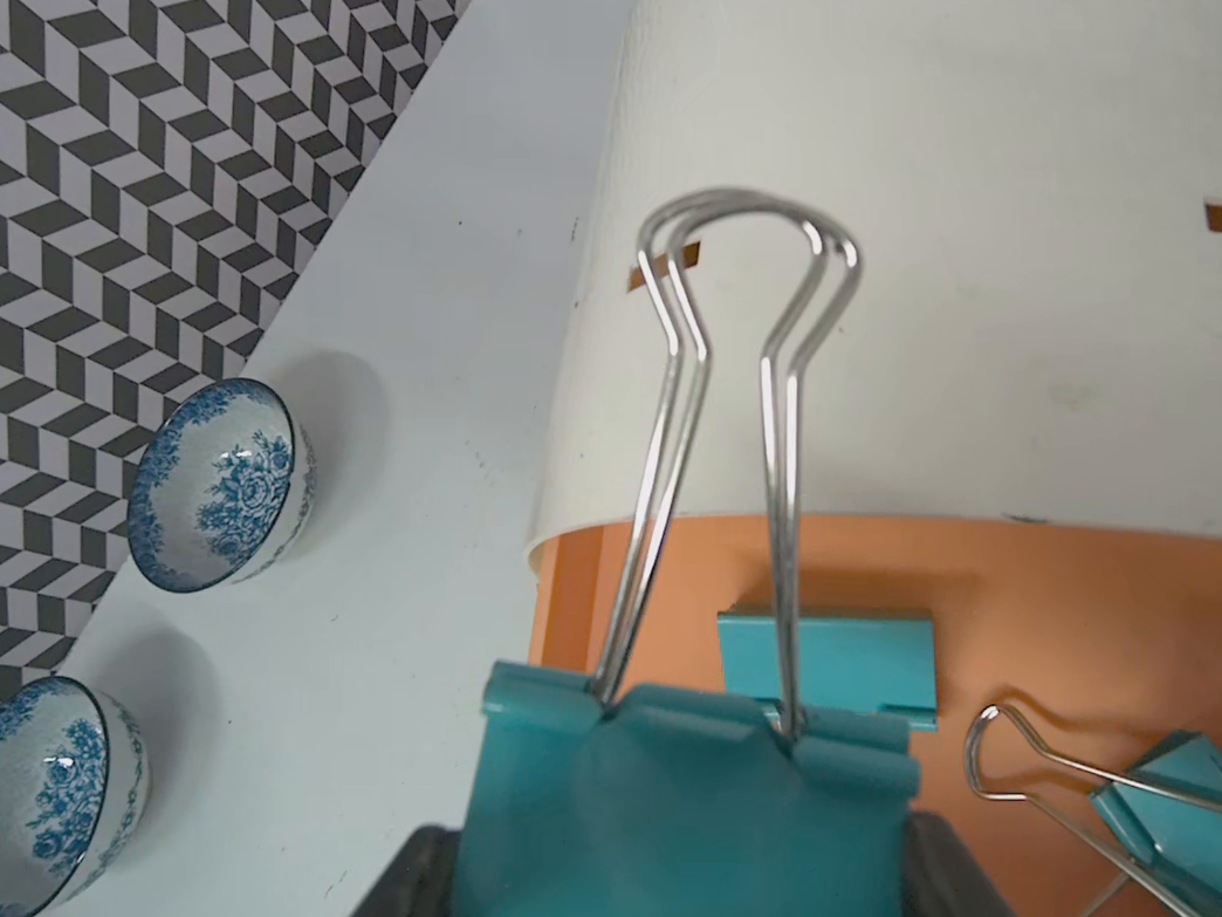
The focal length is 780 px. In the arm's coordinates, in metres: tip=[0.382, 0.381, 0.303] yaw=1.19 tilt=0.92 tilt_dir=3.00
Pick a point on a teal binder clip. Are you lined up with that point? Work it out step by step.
Teal binder clip: pixel (686, 856)
Where the gripper would land, going straight down: (645, 845)
Offset right in the picture ≈ 0.009 m
Offset up in the picture ≈ 0.000 m
Picture right, in the arm's axes = (cos(yaw), sin(yaw)) = (cos(1.19), sin(1.19)) = (0.372, 0.928)
Picture up, in the arm's axes = (-sin(yaw), cos(yaw)) = (-0.928, 0.372)
Move = offset right × picture right + offset up × picture up = 0.009 × (0.372, 0.928) + 0.000 × (-0.928, 0.372) = (0.003, 0.008) m
Target = tip + move = (0.382, 0.381) + (0.003, 0.008) = (0.385, 0.389) m
Length of the move = √(0.003² + 0.008²) = 0.009 m
Lined up (within 0.02 m)? 0.009 < 0.02, so yes
